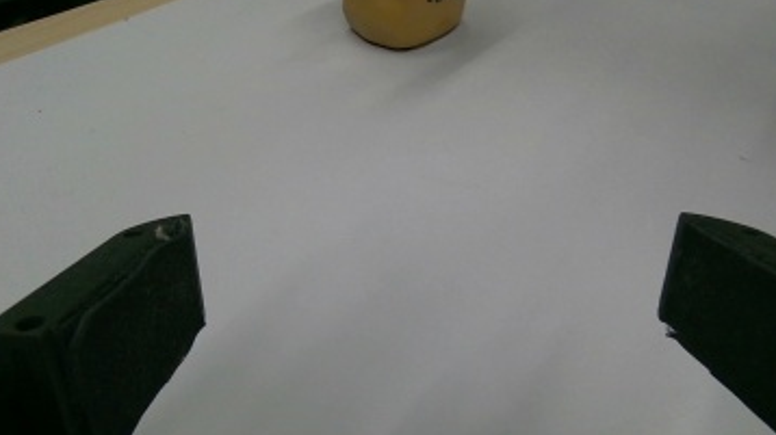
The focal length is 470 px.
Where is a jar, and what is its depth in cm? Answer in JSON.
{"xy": [406, 7], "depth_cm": 27.7}
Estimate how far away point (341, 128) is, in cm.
24.5
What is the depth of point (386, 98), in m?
0.264
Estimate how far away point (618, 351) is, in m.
0.161
